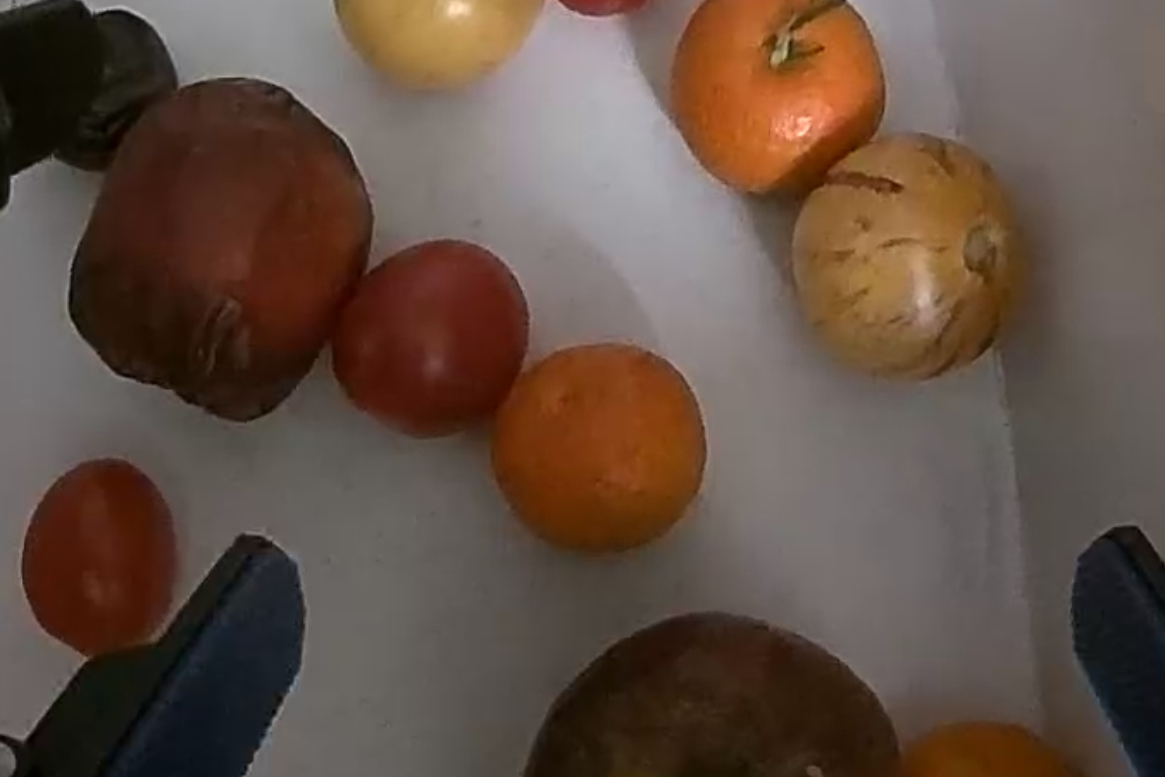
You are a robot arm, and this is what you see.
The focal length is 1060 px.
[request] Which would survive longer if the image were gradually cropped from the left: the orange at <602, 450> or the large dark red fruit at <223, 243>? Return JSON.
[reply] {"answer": "the orange"}
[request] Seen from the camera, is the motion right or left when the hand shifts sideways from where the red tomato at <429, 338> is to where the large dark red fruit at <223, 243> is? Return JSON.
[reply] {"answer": "left"}
